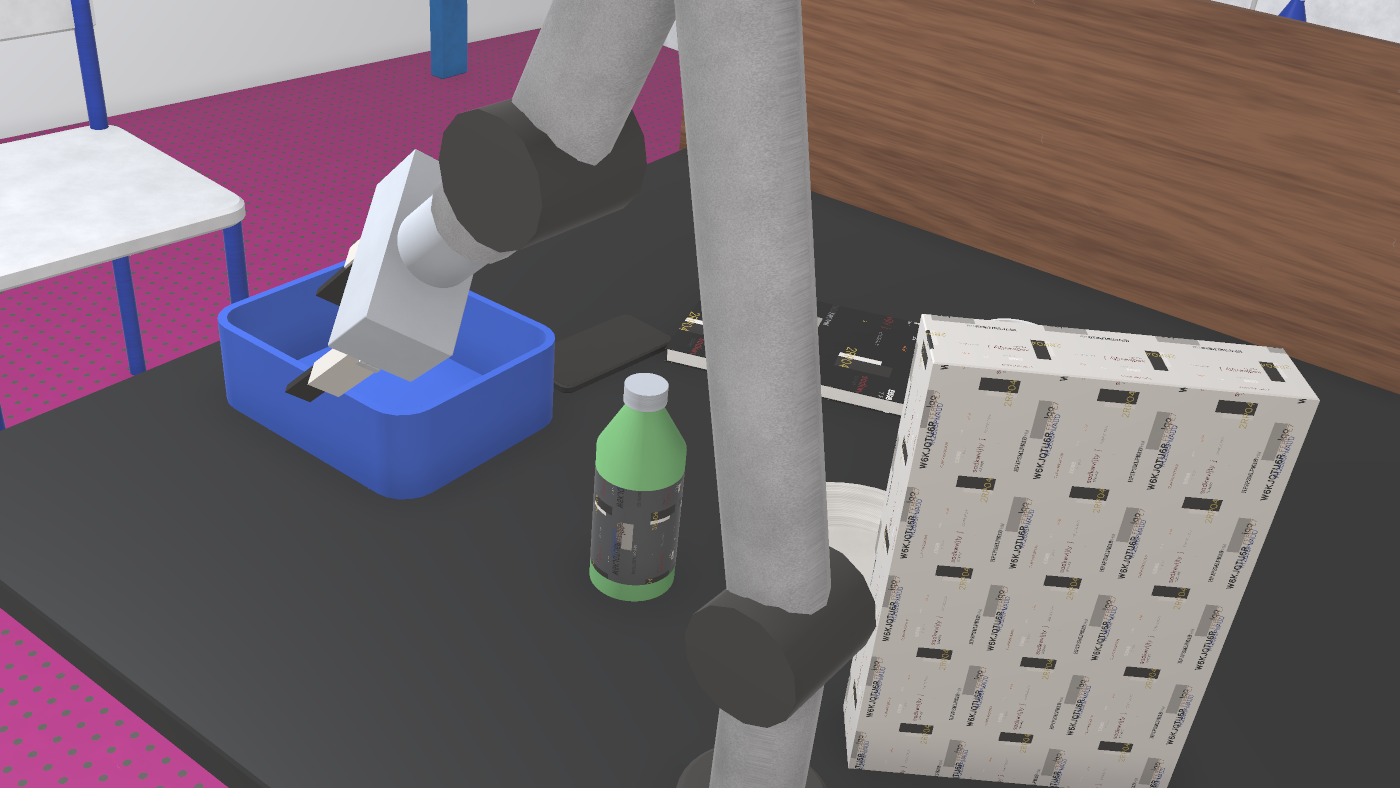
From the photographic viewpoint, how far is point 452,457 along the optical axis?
103.5 centimetres

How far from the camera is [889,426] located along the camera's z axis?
46.27 inches

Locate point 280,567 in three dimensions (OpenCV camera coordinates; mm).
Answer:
(-302, 125, 938)

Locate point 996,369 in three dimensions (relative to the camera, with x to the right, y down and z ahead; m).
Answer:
(0.152, -0.013, 0.669)

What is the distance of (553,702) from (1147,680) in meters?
0.371

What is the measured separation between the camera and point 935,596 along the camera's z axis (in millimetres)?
747

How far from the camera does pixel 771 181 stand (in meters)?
0.563

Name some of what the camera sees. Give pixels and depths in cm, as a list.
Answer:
- box (1065, 549): 72.7 cm
- bin (372, 430): 99.4 cm

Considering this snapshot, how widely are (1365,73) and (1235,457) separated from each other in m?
0.712

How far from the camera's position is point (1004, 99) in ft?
4.723

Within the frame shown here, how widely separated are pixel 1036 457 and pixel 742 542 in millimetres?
173

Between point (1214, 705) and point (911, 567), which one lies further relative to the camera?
point (1214, 705)

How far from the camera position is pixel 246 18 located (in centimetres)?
354.1

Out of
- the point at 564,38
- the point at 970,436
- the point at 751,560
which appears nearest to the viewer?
the point at 564,38

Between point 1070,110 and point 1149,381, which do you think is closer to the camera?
point 1149,381

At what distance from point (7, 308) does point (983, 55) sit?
196.0 centimetres

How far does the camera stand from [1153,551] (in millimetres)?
725

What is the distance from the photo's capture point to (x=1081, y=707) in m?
0.788
